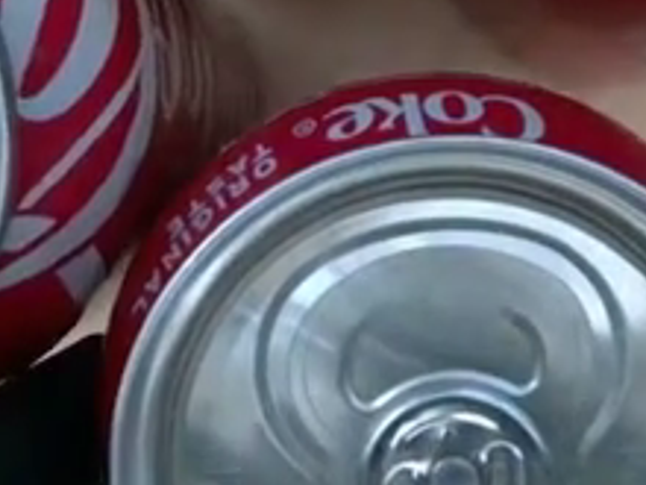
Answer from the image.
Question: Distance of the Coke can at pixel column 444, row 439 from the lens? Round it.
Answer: Approx. 0.08 metres

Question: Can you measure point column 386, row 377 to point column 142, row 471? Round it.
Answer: Approx. 0.02 metres

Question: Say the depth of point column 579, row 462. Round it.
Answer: Approx. 0.08 metres

